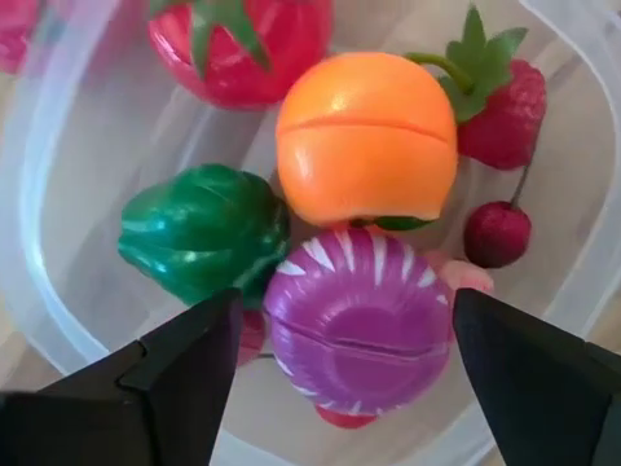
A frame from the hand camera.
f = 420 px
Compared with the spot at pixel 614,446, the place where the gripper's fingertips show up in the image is higher.
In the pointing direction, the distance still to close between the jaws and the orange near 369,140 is 0.8 cm.
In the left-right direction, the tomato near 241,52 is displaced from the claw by 3.1 cm to the left.
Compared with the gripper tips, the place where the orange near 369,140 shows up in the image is higher.
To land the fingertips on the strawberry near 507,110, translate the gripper 4.6 cm to the right, 4.9 cm up and 3.2 cm forward.
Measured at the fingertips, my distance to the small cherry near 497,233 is 6.3 cm.
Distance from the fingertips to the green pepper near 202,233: 4.8 cm.
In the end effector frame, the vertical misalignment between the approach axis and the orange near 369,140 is 4.3 cm up.
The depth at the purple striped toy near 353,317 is 10.2 cm.
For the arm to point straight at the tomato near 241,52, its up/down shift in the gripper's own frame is 6.4 cm up.
